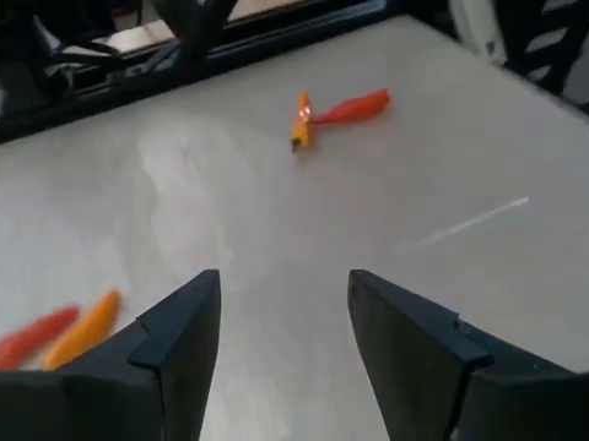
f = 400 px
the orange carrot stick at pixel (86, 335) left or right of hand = left
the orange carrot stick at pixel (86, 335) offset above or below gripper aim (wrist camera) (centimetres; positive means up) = -6.3
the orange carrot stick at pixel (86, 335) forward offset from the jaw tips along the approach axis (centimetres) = 6.9
